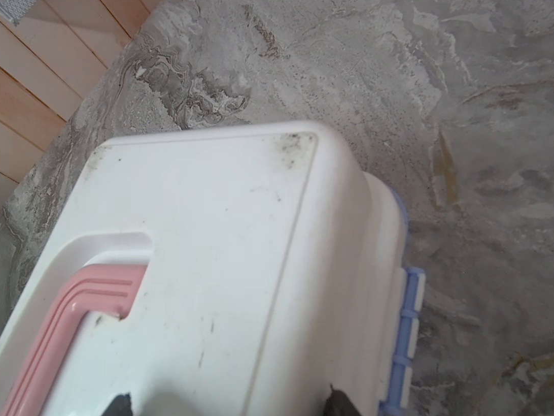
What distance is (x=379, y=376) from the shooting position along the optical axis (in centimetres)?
11.5

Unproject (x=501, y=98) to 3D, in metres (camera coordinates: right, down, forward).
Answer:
(0.132, -0.061, 0.232)

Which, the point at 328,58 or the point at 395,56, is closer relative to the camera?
the point at 395,56

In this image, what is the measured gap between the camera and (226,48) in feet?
1.289

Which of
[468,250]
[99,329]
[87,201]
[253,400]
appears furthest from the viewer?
[468,250]

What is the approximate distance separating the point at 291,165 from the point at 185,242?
0.042m

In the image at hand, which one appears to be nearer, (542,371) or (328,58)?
(542,371)

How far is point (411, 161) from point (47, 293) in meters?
0.220

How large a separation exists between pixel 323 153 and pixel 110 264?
0.091 meters

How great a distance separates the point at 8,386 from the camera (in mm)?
120

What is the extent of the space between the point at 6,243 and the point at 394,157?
1.635ft

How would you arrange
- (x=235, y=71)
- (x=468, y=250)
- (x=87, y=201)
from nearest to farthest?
(x=87, y=201) → (x=468, y=250) → (x=235, y=71)

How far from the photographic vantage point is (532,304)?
7.06 inches

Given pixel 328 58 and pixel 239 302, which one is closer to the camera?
pixel 239 302

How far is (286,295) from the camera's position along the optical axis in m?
0.088

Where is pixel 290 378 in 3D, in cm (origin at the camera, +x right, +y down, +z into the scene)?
(0.3, 3.8, 8.1)

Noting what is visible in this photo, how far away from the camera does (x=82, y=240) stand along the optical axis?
136 millimetres

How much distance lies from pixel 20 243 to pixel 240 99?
1.132ft

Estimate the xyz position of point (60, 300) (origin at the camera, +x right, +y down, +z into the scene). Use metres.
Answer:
(-0.091, 0.037, 0.128)

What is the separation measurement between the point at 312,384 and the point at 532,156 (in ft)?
0.622

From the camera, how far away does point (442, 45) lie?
0.883 feet

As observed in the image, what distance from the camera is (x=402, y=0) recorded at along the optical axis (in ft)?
1.003

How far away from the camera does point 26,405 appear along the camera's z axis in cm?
10.9
